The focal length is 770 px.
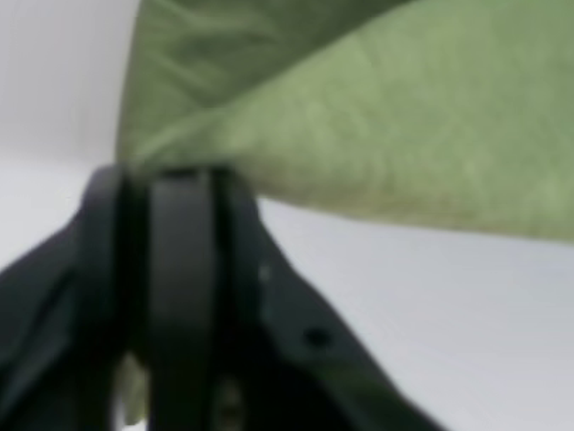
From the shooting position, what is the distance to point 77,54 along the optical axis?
230 millimetres

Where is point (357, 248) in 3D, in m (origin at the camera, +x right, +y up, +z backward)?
(0.020, -0.010, -0.242)

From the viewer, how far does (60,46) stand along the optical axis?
22.9 centimetres

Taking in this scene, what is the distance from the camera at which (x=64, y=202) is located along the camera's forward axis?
0.756 ft

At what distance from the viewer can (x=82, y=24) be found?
23.0 cm

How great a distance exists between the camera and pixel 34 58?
228 mm

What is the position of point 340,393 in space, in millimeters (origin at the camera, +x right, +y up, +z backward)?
(5, -18, -78)

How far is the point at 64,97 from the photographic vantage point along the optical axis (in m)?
0.229

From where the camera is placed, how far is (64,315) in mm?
89

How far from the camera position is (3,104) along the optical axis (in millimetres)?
228

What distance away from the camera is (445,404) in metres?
0.247
